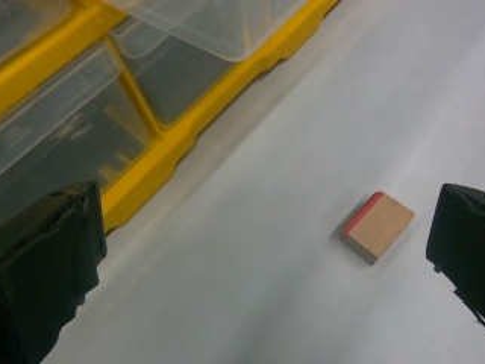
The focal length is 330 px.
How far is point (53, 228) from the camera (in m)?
0.067
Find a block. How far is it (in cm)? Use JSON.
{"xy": [376, 226], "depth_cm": 18.4}
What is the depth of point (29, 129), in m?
0.144
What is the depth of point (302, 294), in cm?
18.7
